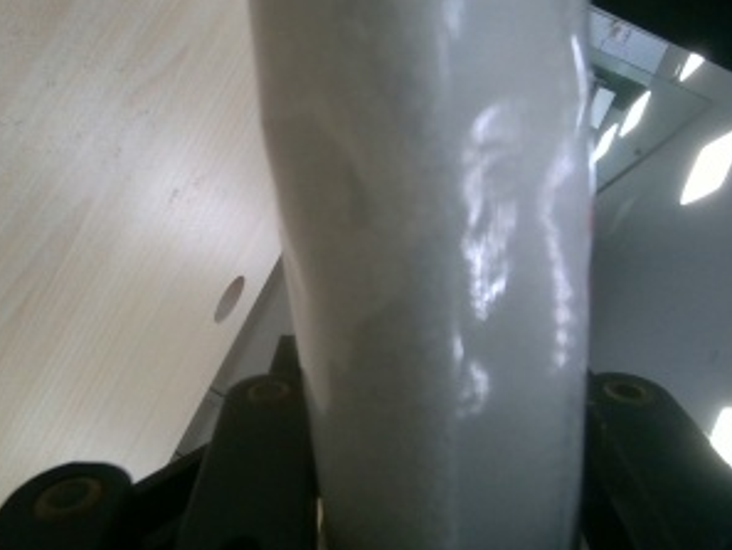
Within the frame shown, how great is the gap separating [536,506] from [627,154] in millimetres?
3550

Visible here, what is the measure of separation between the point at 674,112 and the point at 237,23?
338.0cm

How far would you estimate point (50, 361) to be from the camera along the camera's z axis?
28.4 cm

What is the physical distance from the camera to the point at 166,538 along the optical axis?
68mm

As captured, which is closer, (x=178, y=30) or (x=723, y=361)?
(x=178, y=30)

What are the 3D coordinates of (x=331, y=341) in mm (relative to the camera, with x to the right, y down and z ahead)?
(-4, 8, 62)

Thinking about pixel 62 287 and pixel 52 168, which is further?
pixel 62 287

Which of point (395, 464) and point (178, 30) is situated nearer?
point (395, 464)

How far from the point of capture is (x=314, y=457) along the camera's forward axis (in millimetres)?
69

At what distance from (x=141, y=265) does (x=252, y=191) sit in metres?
0.138

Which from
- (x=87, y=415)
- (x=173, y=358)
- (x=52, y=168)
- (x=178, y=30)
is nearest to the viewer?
(x=52, y=168)

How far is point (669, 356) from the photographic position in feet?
9.161

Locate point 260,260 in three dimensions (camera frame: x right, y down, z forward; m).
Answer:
(-0.109, -0.015, 0.554)

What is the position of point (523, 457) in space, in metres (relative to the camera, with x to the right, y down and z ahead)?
(0.018, 0.021, 0.062)

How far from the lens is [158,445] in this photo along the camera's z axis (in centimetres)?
53.0

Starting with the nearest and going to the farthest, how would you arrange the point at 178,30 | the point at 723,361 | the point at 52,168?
the point at 52,168, the point at 178,30, the point at 723,361

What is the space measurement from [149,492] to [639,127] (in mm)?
3599

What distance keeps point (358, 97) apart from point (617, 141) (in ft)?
11.709

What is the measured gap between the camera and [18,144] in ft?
0.648

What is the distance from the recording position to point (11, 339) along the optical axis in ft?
0.808

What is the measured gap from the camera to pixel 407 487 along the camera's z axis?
0.061 metres

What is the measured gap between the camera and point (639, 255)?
3.024 m
